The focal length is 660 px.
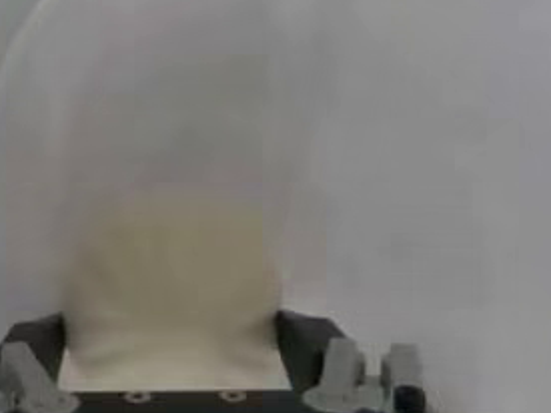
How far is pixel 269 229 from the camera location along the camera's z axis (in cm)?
24.9

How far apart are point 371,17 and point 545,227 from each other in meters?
0.11

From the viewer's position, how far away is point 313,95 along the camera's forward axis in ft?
0.81

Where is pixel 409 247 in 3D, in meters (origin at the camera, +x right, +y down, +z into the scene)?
(0.050, 0.015, 0.270)

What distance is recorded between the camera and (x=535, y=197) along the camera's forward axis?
285 mm

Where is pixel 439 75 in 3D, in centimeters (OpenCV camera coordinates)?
(6.0, -5.0, 26.4)

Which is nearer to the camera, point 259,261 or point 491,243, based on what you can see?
point 259,261

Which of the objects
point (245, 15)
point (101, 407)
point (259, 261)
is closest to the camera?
point (101, 407)

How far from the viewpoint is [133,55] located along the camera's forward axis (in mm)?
217

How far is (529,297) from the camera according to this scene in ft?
0.95

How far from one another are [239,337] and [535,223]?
0.13m

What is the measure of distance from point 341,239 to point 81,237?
99 millimetres

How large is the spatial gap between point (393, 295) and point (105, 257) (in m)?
0.11

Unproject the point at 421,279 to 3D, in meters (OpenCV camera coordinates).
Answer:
(0.055, 0.028, 0.274)

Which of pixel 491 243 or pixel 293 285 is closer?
pixel 293 285

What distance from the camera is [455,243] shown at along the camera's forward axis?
0.908 ft

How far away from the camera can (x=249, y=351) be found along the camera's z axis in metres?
0.25

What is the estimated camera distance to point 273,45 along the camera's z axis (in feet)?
0.78

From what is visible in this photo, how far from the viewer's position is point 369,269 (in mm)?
266

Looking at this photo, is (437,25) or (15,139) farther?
(437,25)

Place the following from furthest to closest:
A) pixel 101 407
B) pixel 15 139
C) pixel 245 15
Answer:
1. pixel 245 15
2. pixel 15 139
3. pixel 101 407

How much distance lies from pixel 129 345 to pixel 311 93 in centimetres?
11.4

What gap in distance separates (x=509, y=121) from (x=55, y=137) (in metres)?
0.17
